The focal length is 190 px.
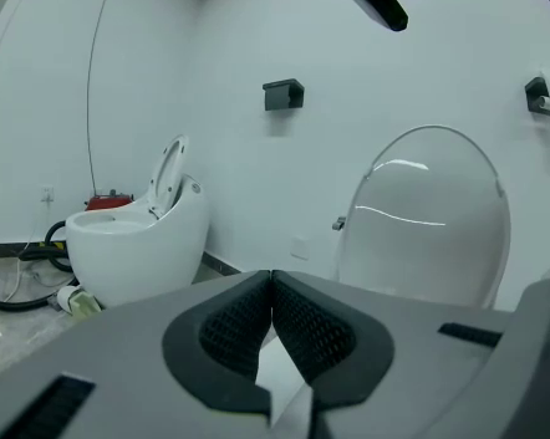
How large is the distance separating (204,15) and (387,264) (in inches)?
93.70

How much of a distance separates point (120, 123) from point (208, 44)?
3.291ft

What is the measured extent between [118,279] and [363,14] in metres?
1.685

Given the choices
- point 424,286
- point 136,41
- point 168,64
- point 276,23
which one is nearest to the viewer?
point 424,286

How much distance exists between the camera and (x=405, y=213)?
0.389m

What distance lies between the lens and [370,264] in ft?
1.391

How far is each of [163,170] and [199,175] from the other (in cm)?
35.4

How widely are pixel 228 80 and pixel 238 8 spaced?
0.725m

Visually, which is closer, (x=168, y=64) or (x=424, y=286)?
(x=424, y=286)

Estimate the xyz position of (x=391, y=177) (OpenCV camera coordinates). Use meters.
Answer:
(0.277, -0.090, 0.399)

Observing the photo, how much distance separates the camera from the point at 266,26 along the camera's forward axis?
0.812 metres

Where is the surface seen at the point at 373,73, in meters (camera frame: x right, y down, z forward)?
(0.446, -0.613, 0.610)

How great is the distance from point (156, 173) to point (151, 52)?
117.7cm

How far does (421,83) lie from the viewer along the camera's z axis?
52.5cm

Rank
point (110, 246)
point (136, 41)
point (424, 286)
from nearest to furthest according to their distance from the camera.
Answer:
point (424, 286) < point (110, 246) < point (136, 41)

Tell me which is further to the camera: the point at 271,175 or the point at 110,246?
the point at 271,175

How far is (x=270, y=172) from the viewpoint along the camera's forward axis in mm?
969

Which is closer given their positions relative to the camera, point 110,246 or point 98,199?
point 110,246

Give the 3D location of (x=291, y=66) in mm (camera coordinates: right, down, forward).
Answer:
(96, -810, 794)

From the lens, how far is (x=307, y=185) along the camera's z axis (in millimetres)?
872

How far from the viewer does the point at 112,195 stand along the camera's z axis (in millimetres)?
1022

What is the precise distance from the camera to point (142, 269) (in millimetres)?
720

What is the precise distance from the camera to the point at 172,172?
0.782m
